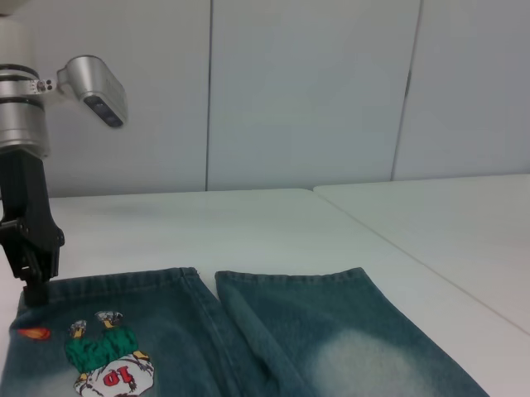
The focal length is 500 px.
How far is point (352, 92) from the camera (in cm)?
90.9
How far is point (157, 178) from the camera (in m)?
0.84
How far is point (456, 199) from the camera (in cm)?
93.0
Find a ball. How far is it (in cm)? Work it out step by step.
Location: (31, 333)
Edge pixels: (19, 333), (50, 333)
Apparent size = 50 − 19 = 31 px
True size ≈ 2.6 cm
Depth = focal length × true size / apparent size = 500 × 2.6 / 31 = 41.9 cm
